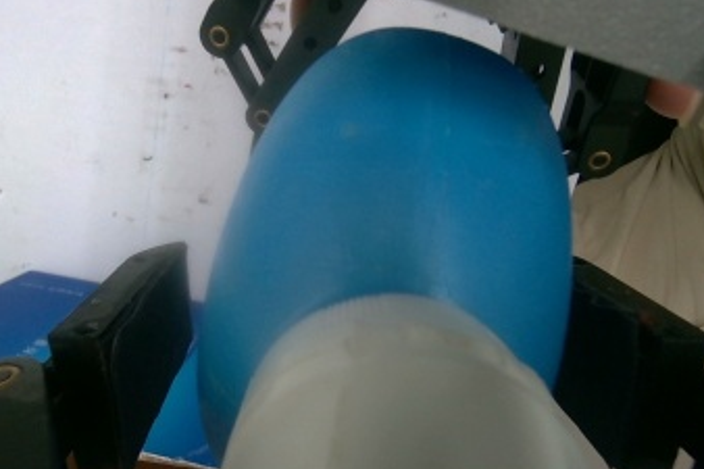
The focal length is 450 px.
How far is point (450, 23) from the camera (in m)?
0.298
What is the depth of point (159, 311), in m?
0.087
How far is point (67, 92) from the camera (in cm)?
31.8
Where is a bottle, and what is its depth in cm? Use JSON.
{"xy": [403, 203], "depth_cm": 6.9}
